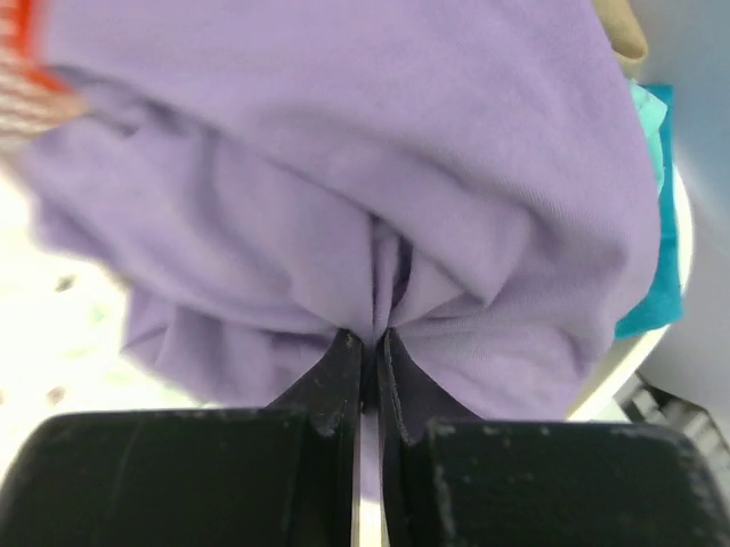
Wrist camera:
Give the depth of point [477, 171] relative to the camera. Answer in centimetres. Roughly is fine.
12
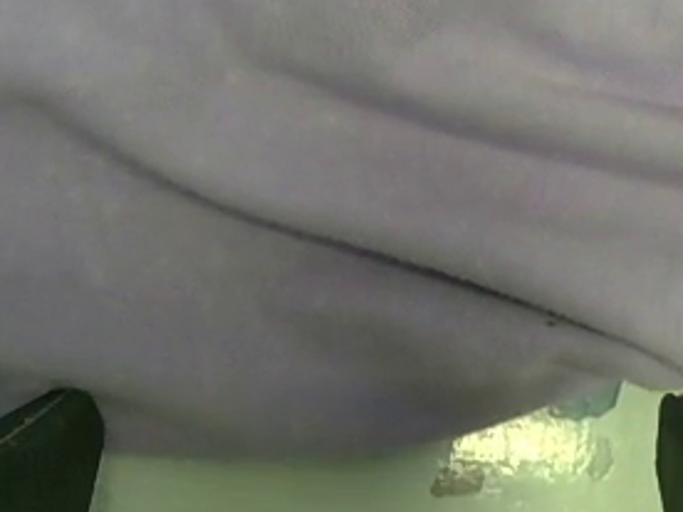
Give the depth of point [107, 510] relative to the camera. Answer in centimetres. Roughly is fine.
16
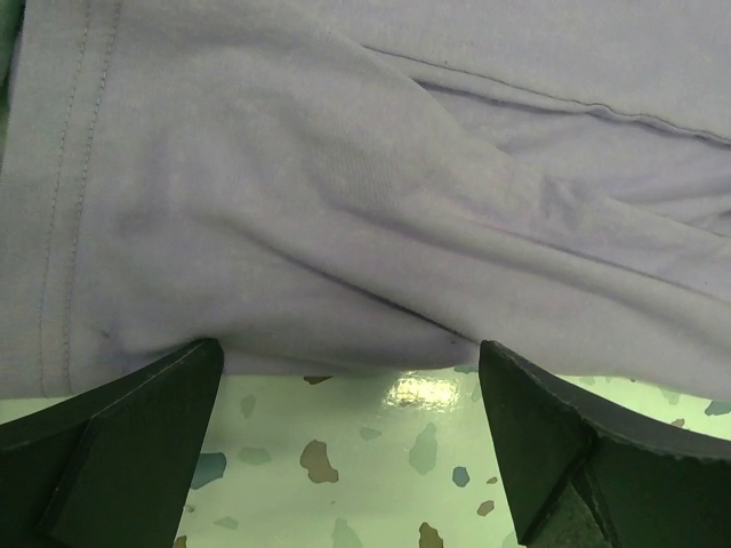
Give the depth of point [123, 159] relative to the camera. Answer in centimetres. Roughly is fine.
14
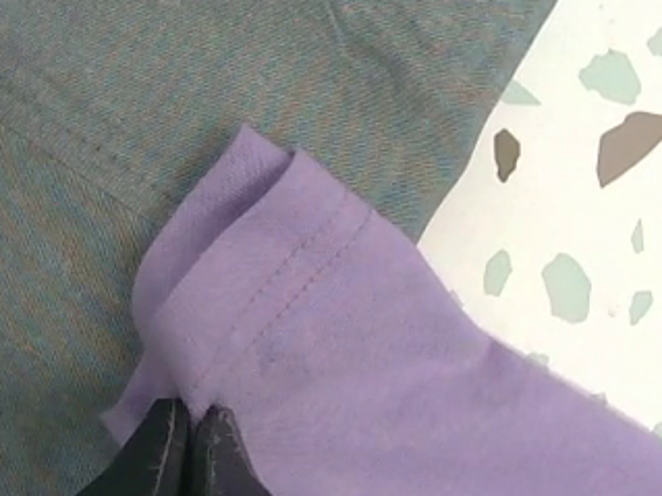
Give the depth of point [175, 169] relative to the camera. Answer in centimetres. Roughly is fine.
15
